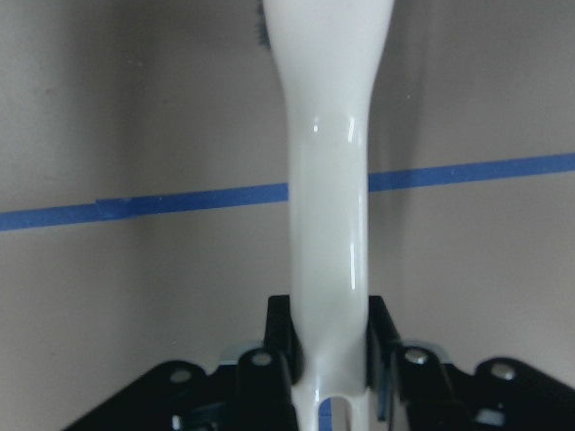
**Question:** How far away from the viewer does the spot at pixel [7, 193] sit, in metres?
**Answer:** Roughly 0.216 metres.

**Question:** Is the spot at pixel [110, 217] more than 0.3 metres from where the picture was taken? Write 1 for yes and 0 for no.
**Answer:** 0

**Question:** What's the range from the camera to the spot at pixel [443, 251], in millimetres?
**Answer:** 247 millimetres from the camera.

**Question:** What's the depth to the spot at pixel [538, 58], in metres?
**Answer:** I'd estimate 0.202 metres.

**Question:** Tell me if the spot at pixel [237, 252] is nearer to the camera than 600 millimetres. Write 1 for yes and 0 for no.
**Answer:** 1

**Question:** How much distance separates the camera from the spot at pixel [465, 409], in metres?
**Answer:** Maybe 0.089 metres.

